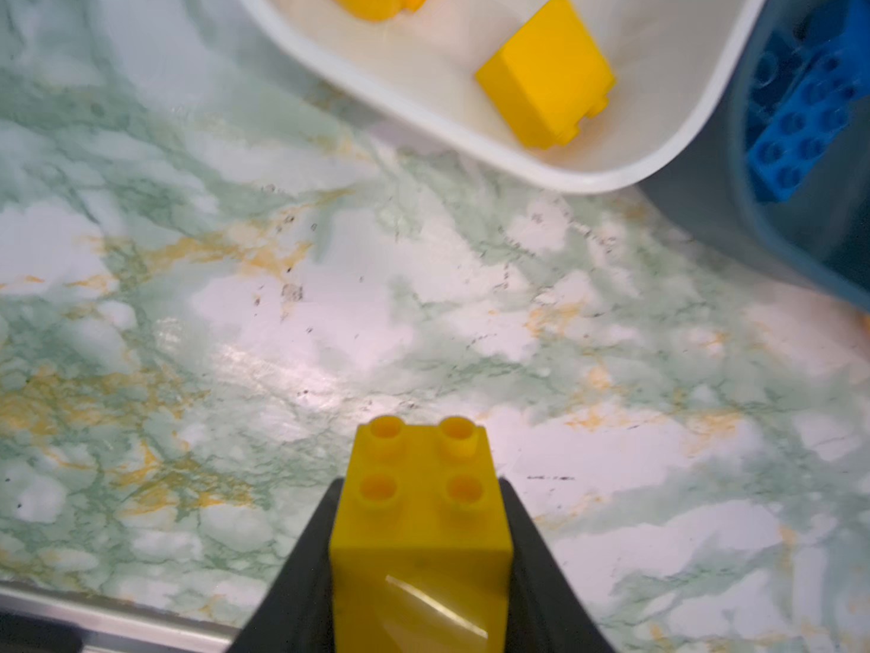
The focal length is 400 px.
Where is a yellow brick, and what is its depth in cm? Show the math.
Position in the image: (419, 538)
Opposite edges: (331, 534), (509, 534)
Size in the image = 509 - 331 = 178 px
Real size ≈ 3.3 cm
Distance from the camera = focal length · real size / size in the image = 400 · 3.3 / 178 = 7.4 cm
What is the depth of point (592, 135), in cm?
15.9
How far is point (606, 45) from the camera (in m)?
0.18
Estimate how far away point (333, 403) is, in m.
0.19
